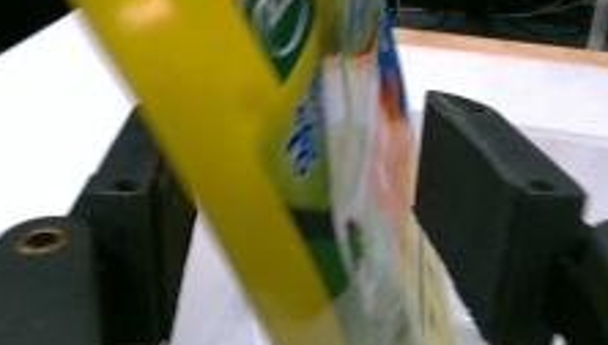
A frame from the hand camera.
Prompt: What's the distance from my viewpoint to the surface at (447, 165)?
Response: 9.6cm

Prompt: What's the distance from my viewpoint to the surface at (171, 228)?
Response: 8.2cm

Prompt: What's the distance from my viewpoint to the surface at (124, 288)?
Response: 7.7cm

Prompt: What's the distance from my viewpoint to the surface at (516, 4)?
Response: 192.6cm

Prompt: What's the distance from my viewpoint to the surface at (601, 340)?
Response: 7.2cm

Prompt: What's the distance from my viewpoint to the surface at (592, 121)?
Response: 35.3cm

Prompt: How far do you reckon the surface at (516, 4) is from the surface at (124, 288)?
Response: 205.5cm

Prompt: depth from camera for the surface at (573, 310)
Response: 7.7cm

